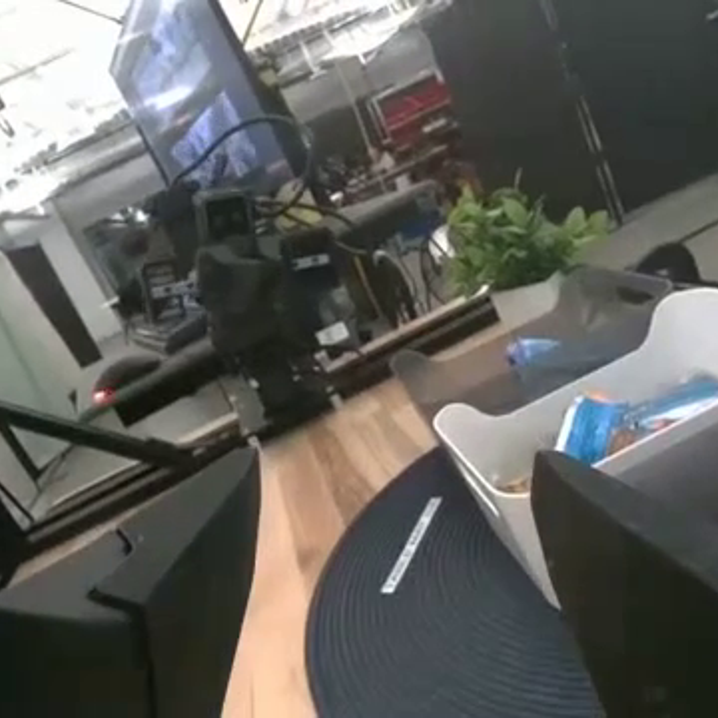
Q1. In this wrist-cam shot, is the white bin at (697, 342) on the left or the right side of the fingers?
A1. right

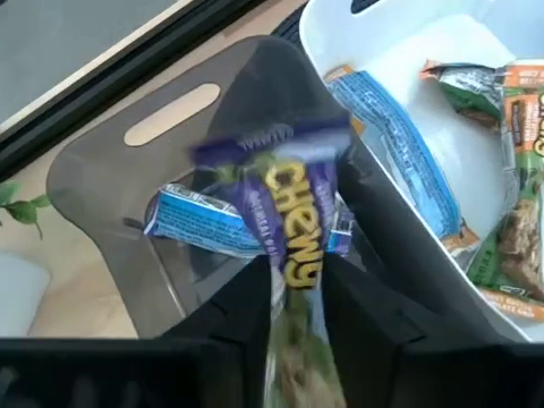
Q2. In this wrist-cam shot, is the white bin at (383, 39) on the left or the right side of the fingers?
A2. right

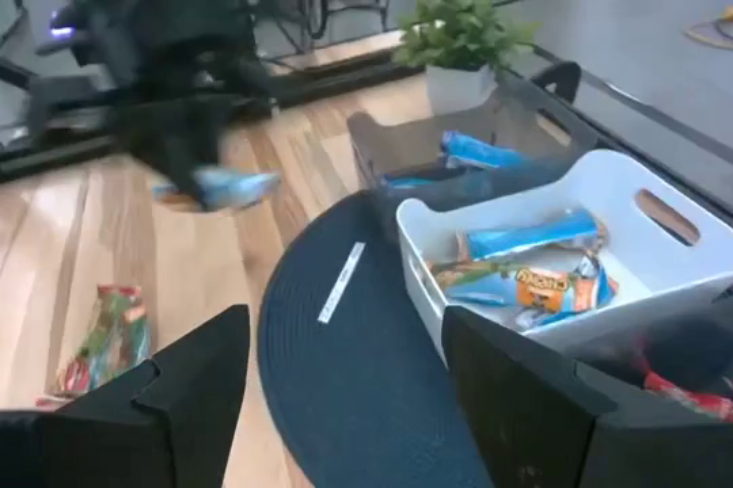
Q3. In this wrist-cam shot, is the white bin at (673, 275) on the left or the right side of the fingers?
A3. right

